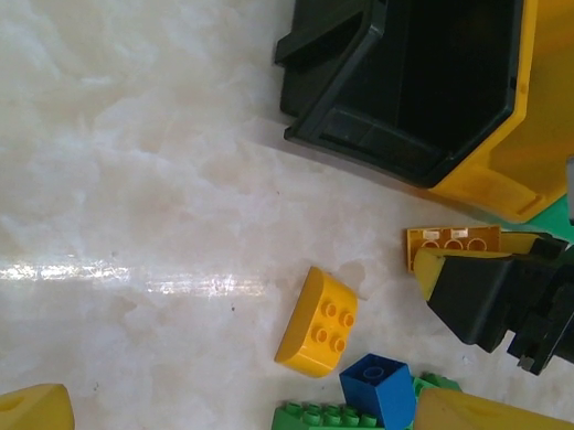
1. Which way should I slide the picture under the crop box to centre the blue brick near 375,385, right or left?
Left
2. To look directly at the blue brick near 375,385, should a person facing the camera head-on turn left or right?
Left
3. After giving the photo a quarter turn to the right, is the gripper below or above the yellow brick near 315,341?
Above
